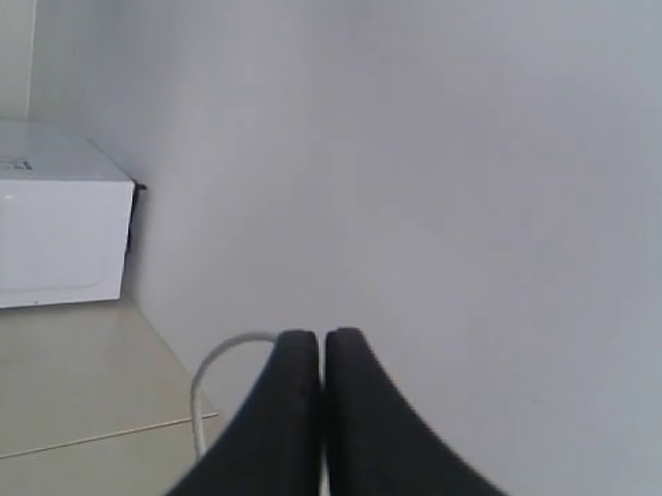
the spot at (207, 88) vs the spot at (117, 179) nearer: the spot at (207, 88)
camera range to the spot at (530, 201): 0.617 m
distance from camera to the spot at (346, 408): 0.093 m
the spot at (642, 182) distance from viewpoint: 0.534 m
